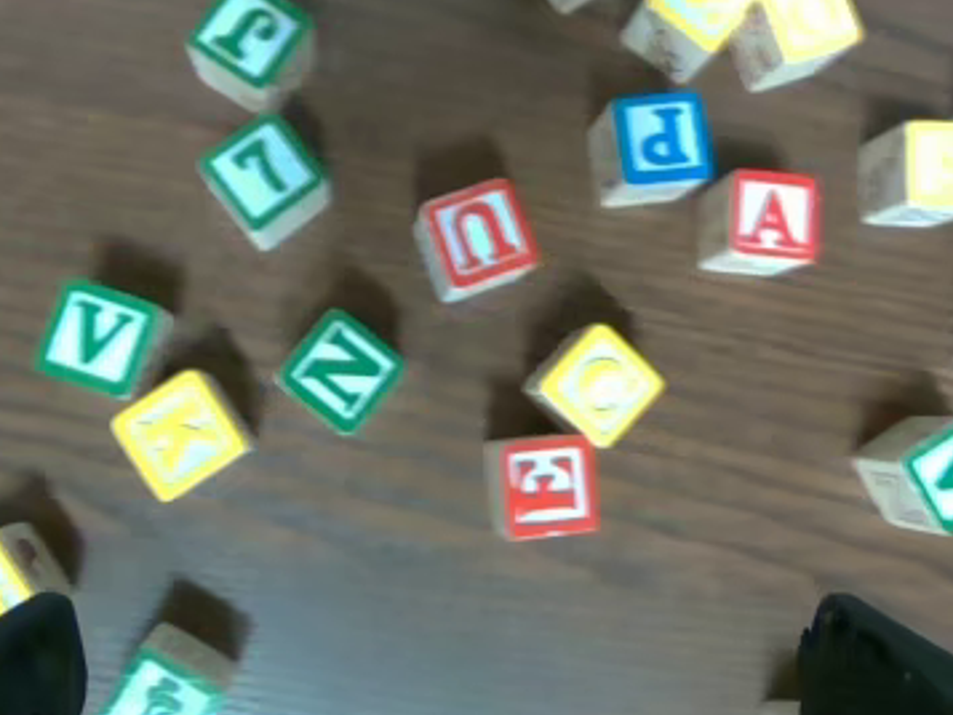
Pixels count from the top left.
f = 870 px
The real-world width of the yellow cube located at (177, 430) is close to 3 cm.
